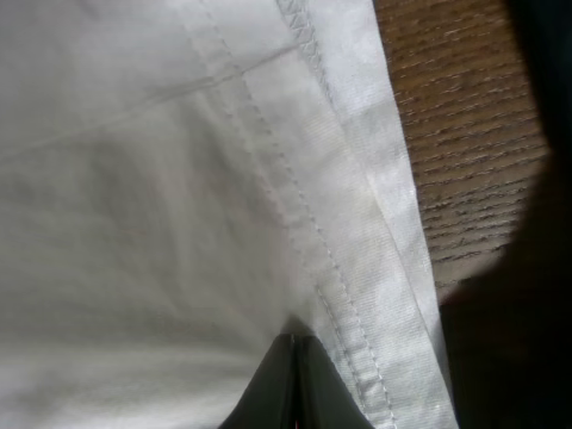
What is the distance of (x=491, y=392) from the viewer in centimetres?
9.6

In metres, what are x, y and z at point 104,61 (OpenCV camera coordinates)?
(-0.042, -0.035, 0.089)

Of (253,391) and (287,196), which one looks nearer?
(253,391)

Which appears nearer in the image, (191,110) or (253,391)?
(253,391)

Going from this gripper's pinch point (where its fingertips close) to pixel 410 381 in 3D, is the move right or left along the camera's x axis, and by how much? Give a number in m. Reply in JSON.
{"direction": "right", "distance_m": 0.028}

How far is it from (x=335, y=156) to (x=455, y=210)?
31 mm

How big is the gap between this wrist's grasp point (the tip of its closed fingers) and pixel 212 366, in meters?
0.022

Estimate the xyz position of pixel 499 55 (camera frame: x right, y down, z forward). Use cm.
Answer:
(4.6, -3.4, 8.1)

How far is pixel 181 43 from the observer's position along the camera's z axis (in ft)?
0.284

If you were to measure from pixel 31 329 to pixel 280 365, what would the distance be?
7.3 cm

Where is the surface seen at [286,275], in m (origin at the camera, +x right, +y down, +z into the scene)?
(0.000, 0.015, 0.093)

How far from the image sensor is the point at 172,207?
9.4 cm

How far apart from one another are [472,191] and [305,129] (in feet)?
0.135

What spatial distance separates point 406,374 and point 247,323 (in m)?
0.041

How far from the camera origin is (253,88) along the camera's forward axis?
0.087 metres

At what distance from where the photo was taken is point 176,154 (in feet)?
0.300

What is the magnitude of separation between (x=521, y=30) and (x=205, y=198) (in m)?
0.078

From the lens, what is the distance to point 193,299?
3.85 inches

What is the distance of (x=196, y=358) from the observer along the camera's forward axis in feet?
0.330

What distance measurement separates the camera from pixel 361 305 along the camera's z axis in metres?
0.091

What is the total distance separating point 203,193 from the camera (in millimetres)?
92

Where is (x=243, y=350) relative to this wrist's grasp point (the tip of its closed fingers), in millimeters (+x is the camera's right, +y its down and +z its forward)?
(-13, 0, 3)

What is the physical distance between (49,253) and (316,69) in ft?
0.264
